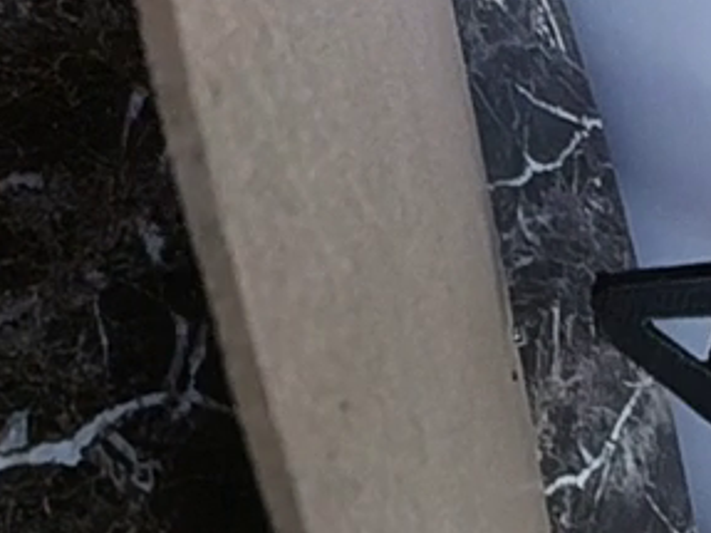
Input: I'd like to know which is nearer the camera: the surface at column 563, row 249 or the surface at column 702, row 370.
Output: The surface at column 702, row 370
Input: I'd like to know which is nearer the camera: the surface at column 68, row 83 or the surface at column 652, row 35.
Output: The surface at column 68, row 83
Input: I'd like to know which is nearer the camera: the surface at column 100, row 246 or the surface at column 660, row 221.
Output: The surface at column 100, row 246
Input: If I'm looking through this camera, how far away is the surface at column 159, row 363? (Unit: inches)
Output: About 9.7 inches
